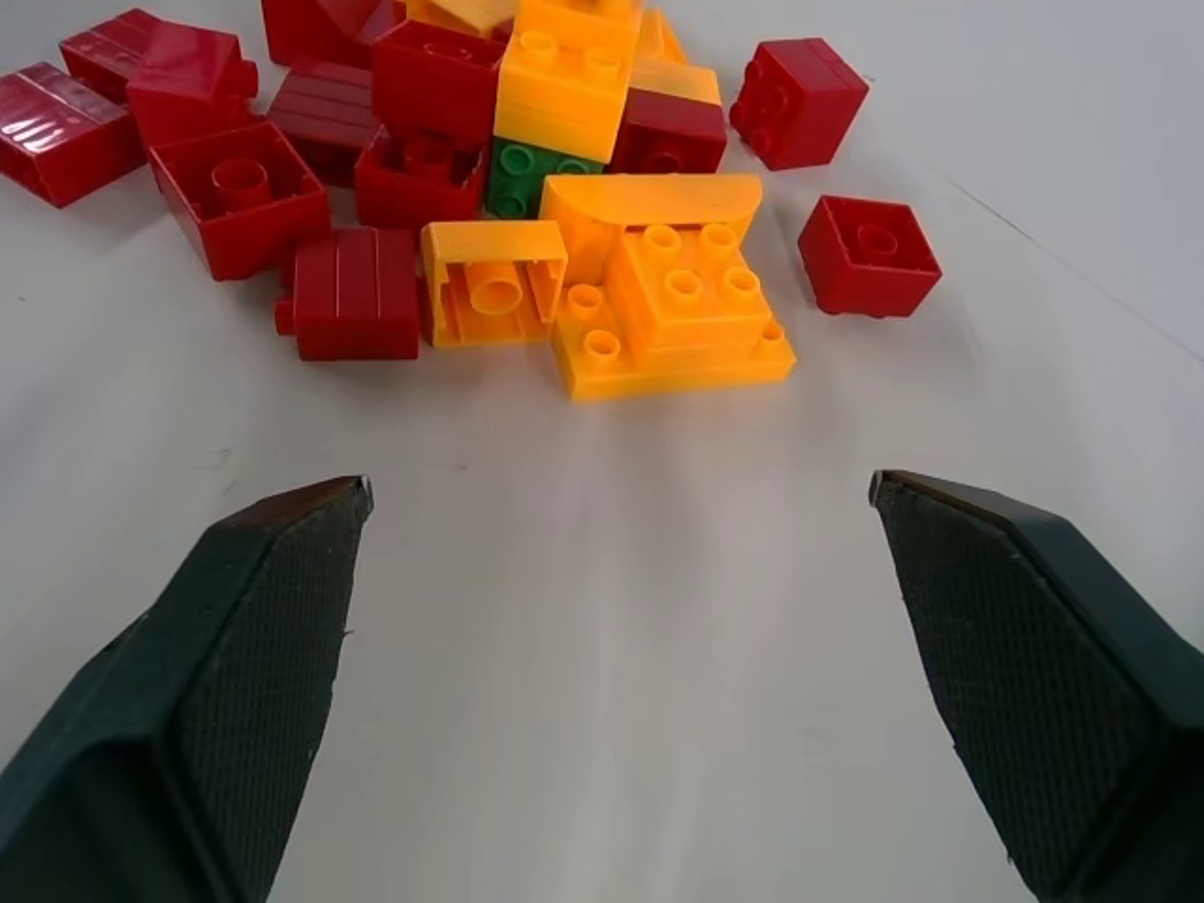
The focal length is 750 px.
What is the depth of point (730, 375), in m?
0.20
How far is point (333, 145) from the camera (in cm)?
19.6
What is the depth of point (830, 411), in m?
0.20
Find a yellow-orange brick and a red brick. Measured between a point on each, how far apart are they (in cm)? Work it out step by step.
Yellow-orange brick: pixel (569, 79), depth: about 18.0 cm
Red brick: pixel (427, 183), depth: about 18.6 cm
Gap across the image: about 4.2 cm
Depth gap = 18.6 - 18.0 = 0.6 cm
Distance = sqrt(gap across the image^2 + depth gap^2) = sqrt(4.2^2 + 0.6^2) = 4.2 cm
